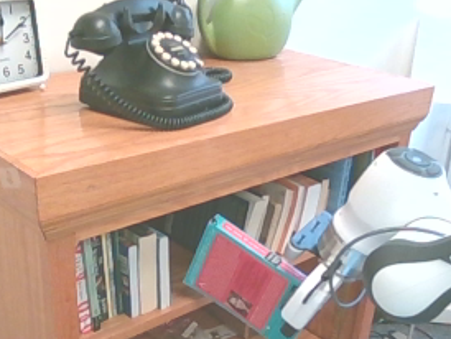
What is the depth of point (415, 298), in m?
0.713
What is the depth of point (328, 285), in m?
0.852
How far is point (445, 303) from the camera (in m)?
0.707
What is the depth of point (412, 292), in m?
0.712
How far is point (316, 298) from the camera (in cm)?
84.6
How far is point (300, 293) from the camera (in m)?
0.855
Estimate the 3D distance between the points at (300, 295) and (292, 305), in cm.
2.0
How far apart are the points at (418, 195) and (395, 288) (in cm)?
12.5
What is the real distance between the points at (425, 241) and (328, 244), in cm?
16.3
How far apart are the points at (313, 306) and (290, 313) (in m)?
0.036
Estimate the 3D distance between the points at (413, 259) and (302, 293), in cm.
18.0
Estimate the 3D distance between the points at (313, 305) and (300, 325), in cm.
3.8
